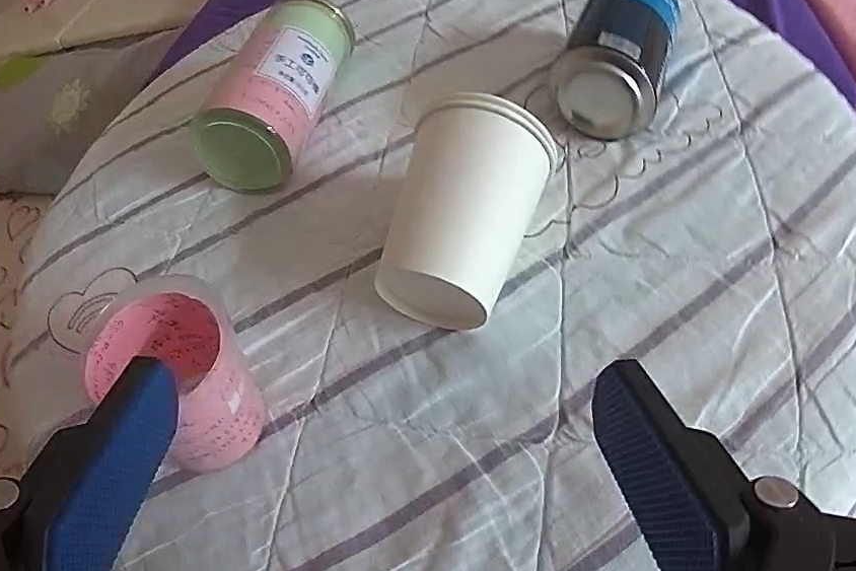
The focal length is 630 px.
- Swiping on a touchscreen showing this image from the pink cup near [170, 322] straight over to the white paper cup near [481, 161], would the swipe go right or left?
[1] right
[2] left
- [1]
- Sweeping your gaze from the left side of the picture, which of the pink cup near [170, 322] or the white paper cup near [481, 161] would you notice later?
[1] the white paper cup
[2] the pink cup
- [1]
